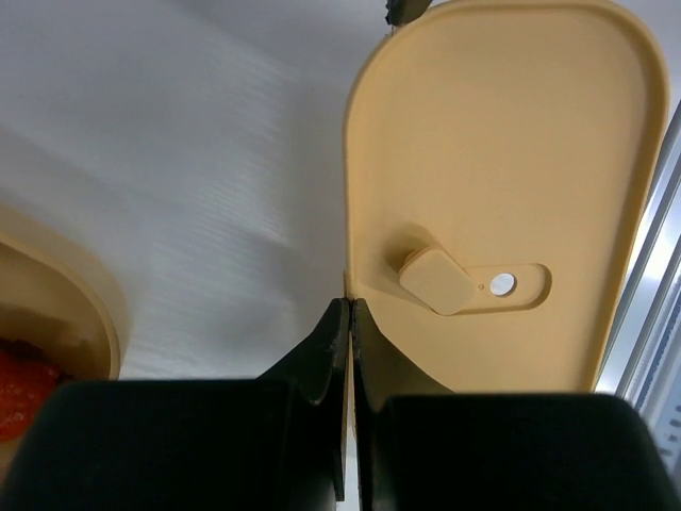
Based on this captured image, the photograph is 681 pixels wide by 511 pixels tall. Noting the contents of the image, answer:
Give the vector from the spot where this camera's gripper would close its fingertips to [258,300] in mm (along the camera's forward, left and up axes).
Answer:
(34, 40, 0)

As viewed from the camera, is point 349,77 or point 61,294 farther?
point 349,77

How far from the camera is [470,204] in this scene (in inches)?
5.46

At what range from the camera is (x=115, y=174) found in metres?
0.157

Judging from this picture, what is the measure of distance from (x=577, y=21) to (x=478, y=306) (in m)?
0.095

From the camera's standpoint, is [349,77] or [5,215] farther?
[349,77]

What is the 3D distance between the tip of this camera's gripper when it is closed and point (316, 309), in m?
0.046

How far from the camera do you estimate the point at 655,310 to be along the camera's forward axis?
0.921ft

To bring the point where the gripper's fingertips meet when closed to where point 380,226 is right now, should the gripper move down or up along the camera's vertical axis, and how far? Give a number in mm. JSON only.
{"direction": "up", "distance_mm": 29}

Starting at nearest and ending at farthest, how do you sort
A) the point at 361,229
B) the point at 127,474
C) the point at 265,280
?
the point at 127,474, the point at 361,229, the point at 265,280

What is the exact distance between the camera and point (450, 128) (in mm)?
127

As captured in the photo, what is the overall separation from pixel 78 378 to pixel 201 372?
0.046 m

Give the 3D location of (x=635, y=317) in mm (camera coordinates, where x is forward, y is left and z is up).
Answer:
(275, -194, -41)

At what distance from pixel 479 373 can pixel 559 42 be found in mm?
121

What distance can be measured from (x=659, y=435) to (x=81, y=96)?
39.9 cm

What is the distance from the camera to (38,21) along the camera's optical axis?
0.467ft

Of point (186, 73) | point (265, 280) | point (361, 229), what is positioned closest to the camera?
point (361, 229)

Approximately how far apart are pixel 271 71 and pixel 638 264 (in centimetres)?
25.7

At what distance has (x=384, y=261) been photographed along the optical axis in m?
0.143

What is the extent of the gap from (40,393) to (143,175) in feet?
0.273

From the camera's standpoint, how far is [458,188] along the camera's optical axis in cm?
13.6

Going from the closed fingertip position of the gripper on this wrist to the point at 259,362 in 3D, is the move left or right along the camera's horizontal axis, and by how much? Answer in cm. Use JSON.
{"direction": "left", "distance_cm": 4.0}

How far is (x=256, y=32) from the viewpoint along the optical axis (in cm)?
16.7

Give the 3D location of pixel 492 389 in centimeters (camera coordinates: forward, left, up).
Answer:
(17.3, -6.1, -5.5)

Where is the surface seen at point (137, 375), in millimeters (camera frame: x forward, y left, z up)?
(170, 86, -49)

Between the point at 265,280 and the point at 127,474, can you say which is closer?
the point at 127,474

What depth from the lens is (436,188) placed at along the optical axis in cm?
13.5
